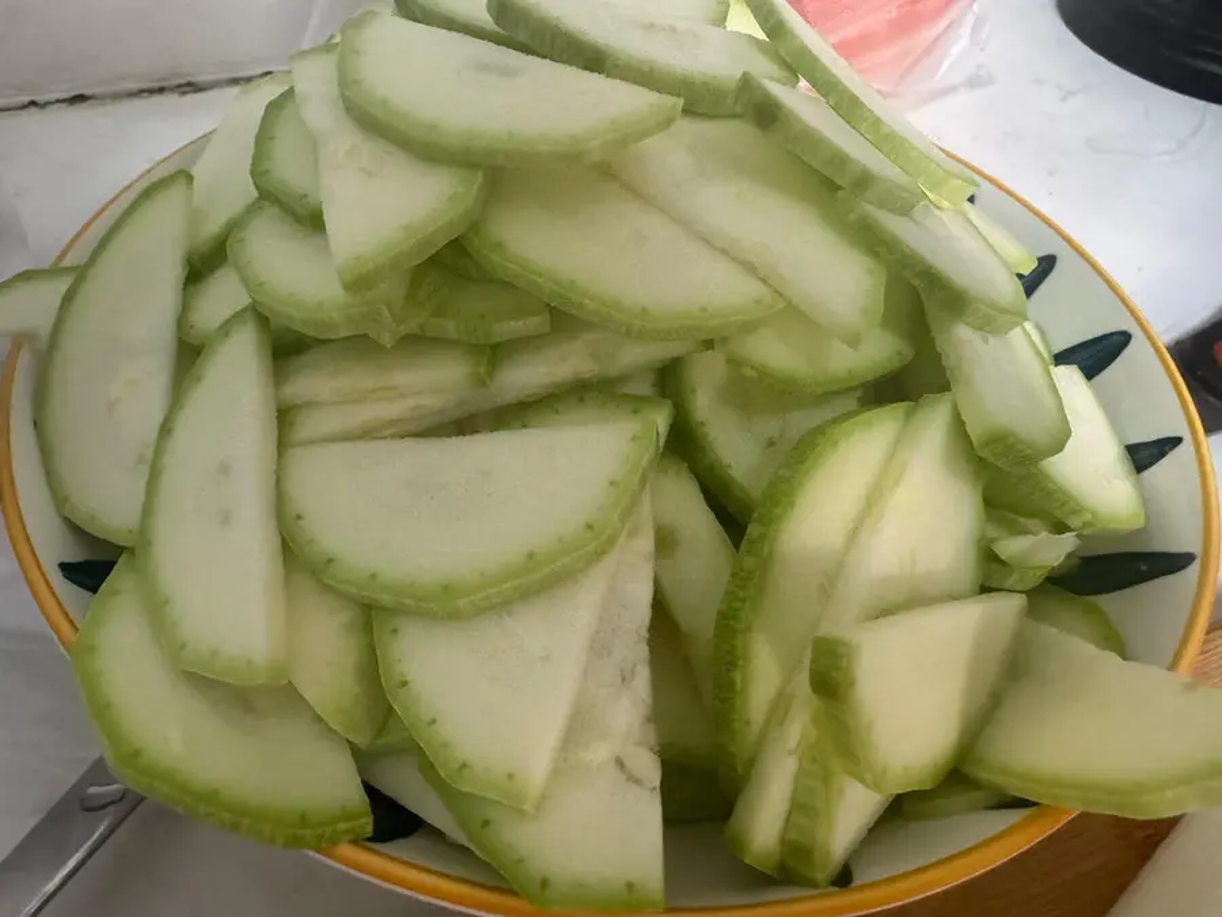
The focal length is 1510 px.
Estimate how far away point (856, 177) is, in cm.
28.9
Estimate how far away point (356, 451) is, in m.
0.281
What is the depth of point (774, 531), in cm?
27.4
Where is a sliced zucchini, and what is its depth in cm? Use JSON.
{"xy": [792, 569], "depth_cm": 27.6}
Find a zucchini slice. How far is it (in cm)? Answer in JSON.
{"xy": [462, 512], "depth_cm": 27.2}
